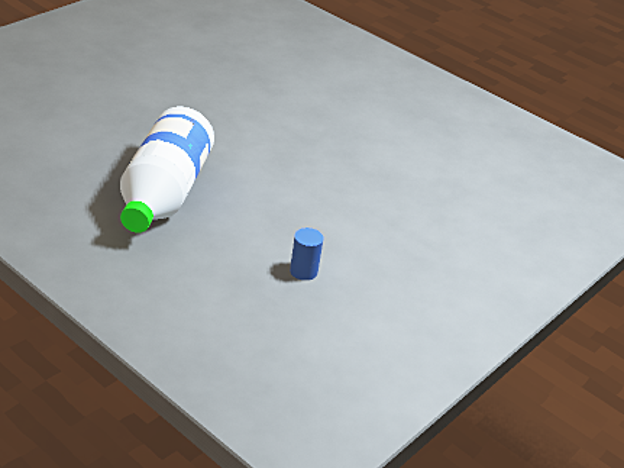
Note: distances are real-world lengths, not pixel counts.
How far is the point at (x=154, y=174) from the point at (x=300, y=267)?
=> ~0.175 m
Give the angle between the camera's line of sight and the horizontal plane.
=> ~38°
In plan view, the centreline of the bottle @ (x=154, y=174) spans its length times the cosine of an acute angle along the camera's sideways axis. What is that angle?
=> ~78°
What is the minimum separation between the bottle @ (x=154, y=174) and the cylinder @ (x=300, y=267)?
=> ~0.127 m
